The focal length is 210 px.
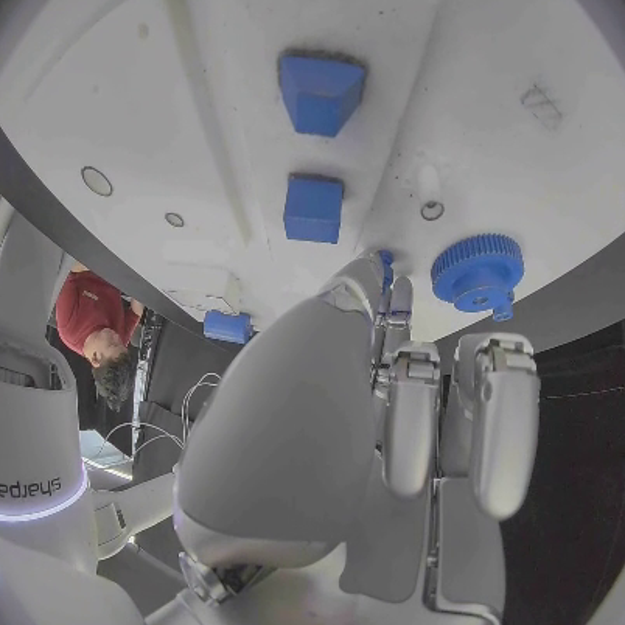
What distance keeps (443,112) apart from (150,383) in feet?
4.934

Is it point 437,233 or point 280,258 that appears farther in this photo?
point 280,258

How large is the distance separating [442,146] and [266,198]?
75 millimetres

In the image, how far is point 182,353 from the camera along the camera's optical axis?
3.560 feet

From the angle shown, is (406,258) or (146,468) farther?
(146,468)

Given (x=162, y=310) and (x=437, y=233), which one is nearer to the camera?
(x=437, y=233)

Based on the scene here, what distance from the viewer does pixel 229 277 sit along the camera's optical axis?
0.172 m

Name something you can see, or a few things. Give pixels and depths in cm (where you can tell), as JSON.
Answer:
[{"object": "small blue peg", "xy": [387, 268]}, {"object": "blue gear", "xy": [476, 274], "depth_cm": 9.8}]

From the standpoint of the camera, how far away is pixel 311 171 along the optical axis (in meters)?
0.076

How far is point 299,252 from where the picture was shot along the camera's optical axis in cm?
12.4

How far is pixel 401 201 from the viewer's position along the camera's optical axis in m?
0.090

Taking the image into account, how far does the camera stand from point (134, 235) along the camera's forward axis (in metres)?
0.123

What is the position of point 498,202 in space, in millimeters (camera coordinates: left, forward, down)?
(-88, 72, -43)

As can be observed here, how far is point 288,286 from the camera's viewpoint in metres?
0.184

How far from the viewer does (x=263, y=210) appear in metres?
0.096

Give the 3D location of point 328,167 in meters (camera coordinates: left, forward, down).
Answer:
(-0.006, 0.073, -0.044)

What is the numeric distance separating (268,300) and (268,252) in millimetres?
82

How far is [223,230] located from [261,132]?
0.203ft
